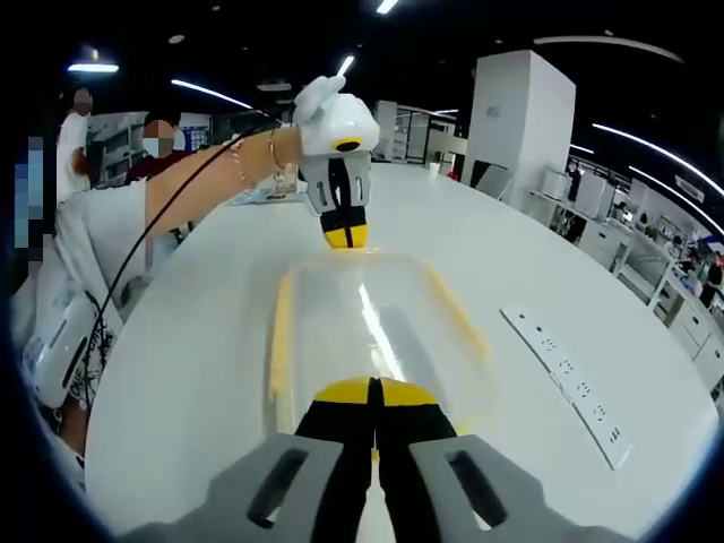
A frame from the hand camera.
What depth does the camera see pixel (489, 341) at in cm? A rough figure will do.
Depth: 26 cm.
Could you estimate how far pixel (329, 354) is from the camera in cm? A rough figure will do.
Roughly 23 cm.
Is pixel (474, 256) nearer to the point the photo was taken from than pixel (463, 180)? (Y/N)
Y
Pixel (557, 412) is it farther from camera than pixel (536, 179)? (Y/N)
N
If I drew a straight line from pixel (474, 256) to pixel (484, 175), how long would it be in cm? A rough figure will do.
About 146 cm apart.
